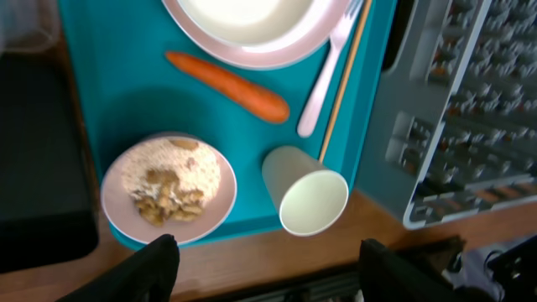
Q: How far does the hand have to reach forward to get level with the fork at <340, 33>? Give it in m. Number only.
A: 0.238
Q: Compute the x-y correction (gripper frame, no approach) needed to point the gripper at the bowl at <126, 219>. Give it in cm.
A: left: 13.6, down: 9.9
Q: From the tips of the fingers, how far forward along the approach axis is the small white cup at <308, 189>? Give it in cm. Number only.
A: 16.9
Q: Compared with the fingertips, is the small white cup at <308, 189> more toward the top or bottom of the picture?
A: top
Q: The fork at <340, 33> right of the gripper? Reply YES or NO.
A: YES
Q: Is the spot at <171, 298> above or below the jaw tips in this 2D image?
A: below
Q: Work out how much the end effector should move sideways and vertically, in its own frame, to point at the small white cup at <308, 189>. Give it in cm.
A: right: 4.2, down: 8.9
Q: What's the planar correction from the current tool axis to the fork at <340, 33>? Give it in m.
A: right: 0.075, up: 0.058
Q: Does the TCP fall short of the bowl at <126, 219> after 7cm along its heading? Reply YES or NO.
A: YES
